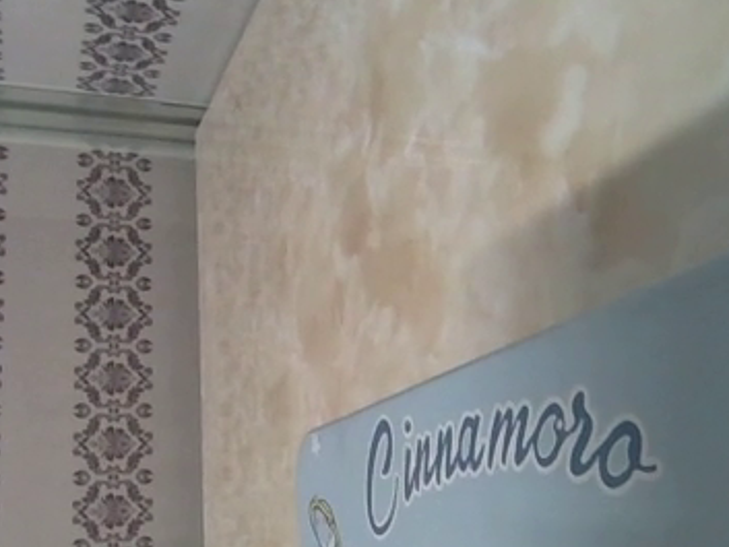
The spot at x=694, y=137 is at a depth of 0.198 metres.
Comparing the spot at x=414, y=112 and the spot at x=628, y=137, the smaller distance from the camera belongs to the spot at x=628, y=137.
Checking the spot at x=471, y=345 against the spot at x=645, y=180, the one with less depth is the spot at x=645, y=180.
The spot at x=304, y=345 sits 0.440 metres from the camera.
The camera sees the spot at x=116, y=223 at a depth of 0.756 metres.
